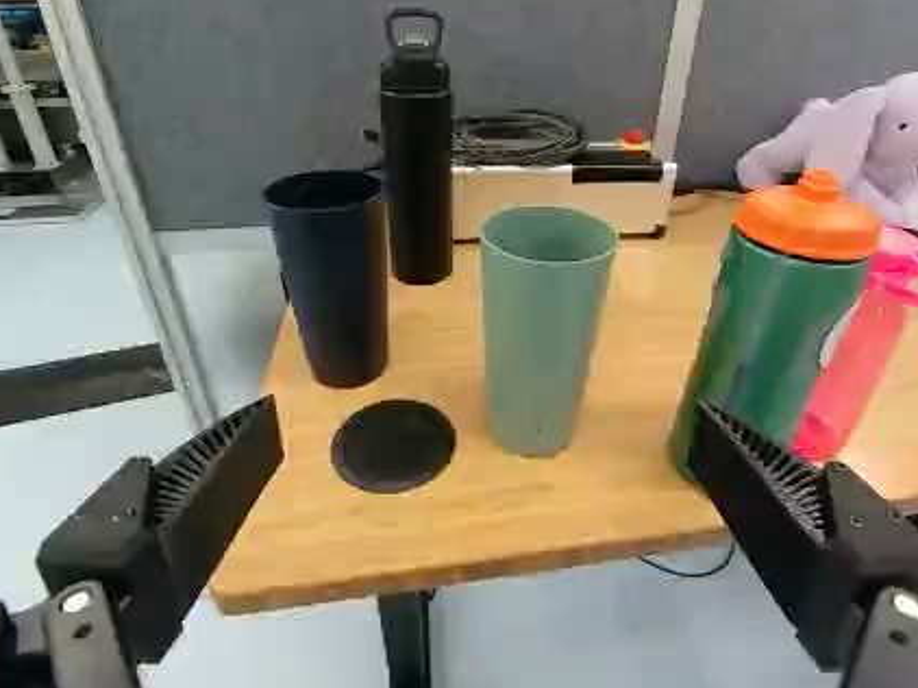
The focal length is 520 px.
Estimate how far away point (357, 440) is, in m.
0.393
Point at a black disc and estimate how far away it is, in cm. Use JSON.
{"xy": [392, 445], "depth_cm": 39.0}
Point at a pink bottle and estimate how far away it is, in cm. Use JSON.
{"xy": [899, 262], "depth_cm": 30.9}
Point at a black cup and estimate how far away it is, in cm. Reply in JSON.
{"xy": [325, 212], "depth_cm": 35.2}
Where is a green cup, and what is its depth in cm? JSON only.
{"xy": [542, 397], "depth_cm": 34.9}
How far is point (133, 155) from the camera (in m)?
0.750
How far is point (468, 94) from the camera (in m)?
0.795
